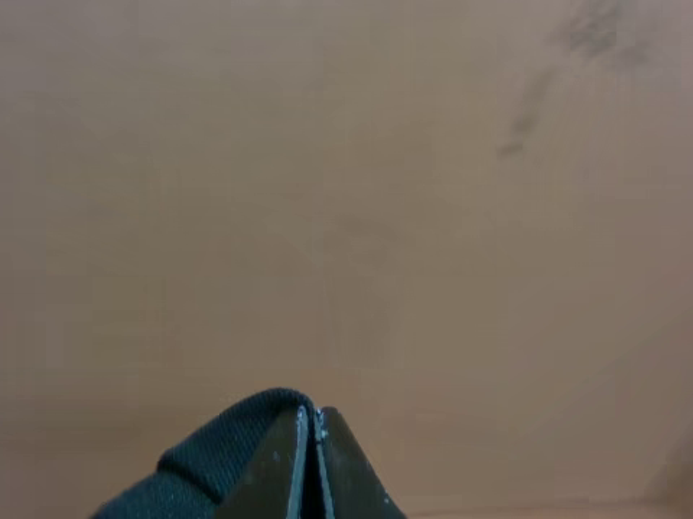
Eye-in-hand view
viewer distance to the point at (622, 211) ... 50.3 cm
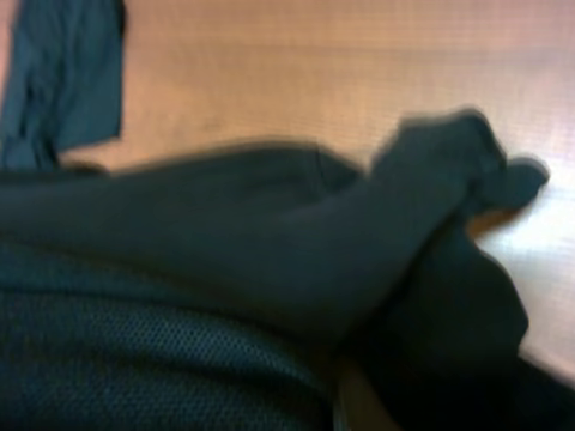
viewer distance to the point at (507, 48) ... 29.2 cm
